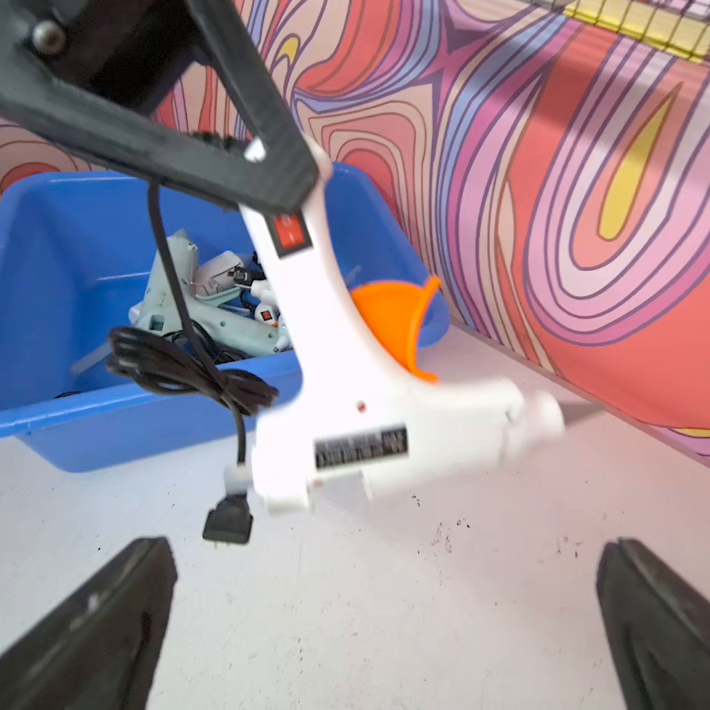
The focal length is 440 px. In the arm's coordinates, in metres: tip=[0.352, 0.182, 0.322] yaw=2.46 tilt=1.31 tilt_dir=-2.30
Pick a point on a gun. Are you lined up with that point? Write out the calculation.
Gun: at (384, 431)
Going straight down, the gripper lands: below the image
Gap right in the image ≈ -0.001 m
Gap up in the image ≈ 0.041 m
Image right, in the arm's axes = (cos(yaw), sin(yaw)) = (cos(2.46), sin(2.46)) = (-0.777, 0.630)
Image up, in the arm's axes = (-sin(yaw), cos(yaw)) = (-0.630, -0.777)
Move = gap right × image right + gap up × image up = -0.001 × (-0.777, 0.630) + 0.041 × (-0.630, -0.777) = (-0.025, -0.032) m
Goal = tip + move = (0.352, 0.182) + (-0.025, -0.032) = (0.327, 0.150) m
Distance to move = √((-0.025)² + (-0.032)²) = 0.041 m
Lined up (within 0.02 m)? 0.041 ≥ 0.02, so no
